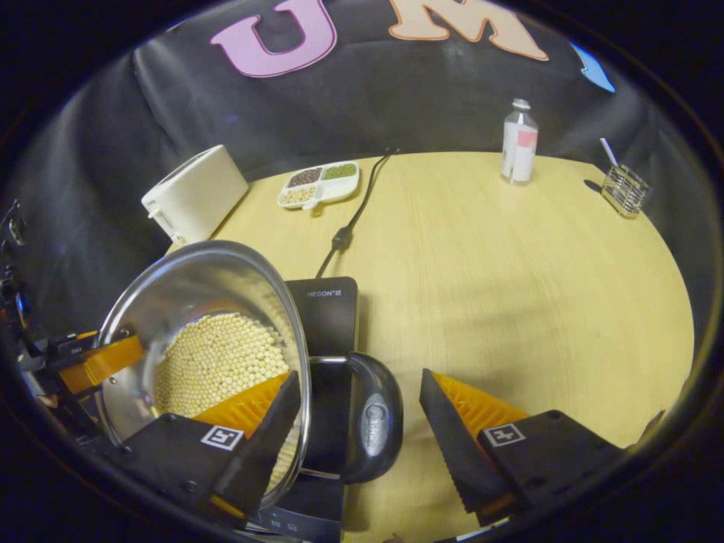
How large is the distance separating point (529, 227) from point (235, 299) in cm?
38.3

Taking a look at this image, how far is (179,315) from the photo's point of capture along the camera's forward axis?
0.21 metres

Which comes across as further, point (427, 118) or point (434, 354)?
point (427, 118)

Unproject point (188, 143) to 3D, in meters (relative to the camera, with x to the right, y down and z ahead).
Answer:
(-0.447, -0.382, 0.418)

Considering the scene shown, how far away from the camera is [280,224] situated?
1.242 ft

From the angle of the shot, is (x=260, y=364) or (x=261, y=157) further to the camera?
(x=261, y=157)

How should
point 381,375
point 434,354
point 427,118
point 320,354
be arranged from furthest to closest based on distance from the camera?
point 427,118
point 434,354
point 320,354
point 381,375

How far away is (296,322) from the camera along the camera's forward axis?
5.06 inches

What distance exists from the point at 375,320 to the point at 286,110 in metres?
0.51

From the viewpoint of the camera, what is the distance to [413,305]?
24.0 centimetres

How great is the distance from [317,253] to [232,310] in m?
0.14

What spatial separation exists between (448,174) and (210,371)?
1.614 ft

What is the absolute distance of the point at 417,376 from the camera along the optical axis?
0.624 feet

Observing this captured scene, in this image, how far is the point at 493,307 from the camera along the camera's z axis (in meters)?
0.22

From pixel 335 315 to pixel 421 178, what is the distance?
0.34 metres

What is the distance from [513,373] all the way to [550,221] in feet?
0.90

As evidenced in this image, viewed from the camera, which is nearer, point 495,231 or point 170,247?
point 495,231

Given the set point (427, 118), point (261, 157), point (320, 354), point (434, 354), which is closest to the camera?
point (320, 354)

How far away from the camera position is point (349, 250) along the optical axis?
308 millimetres

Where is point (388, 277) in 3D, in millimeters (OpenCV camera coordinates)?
(30, 7, 269)

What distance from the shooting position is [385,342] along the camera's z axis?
21.9cm

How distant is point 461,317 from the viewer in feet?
0.72

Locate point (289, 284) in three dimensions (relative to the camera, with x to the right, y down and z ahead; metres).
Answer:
(-0.067, 0.014, 0.218)
